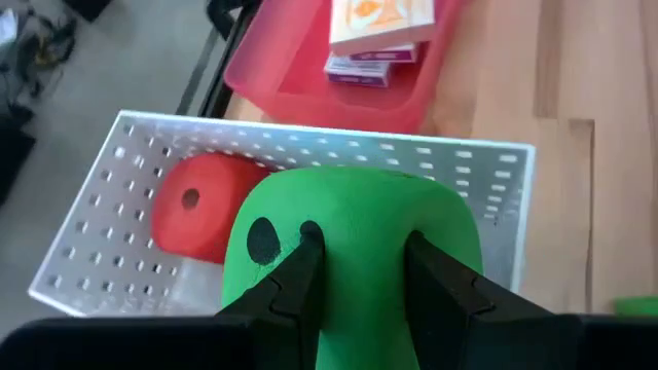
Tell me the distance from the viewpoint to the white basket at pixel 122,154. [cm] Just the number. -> 25.9
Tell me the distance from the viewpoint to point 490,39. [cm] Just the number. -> 31.4
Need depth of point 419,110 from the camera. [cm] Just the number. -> 27.4
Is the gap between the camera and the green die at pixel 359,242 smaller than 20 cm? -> Yes
